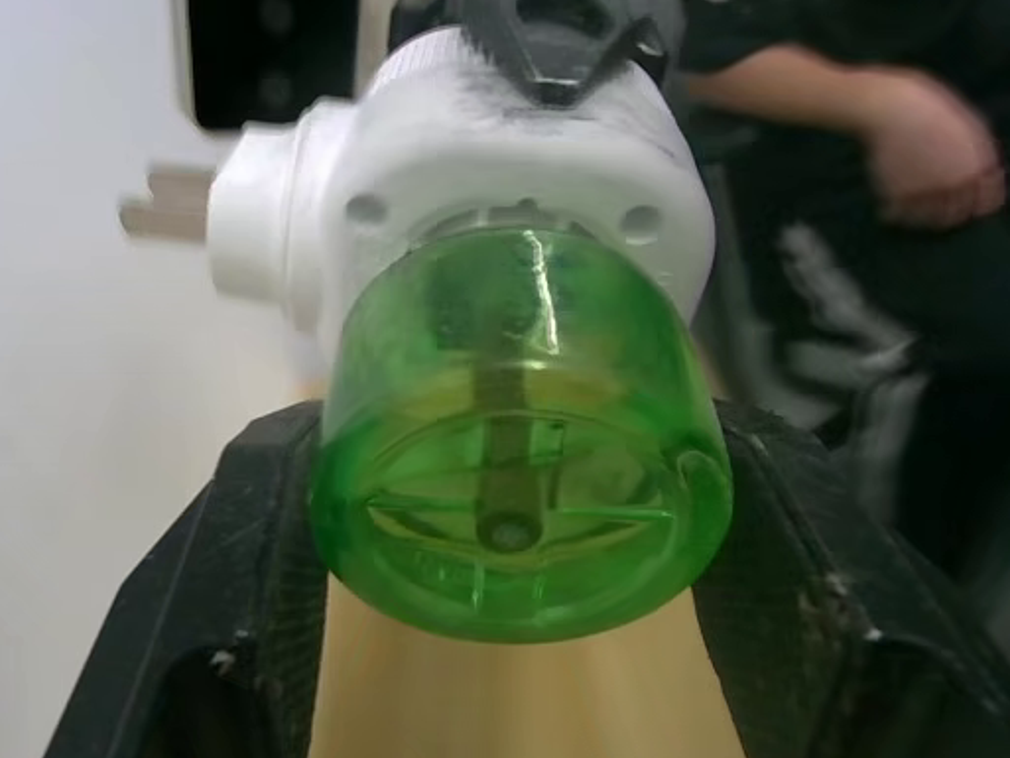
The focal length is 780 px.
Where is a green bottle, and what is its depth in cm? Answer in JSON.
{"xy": [522, 471], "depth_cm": 7.2}
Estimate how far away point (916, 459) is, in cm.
88.4
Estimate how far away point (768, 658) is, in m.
0.069
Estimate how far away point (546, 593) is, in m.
0.080
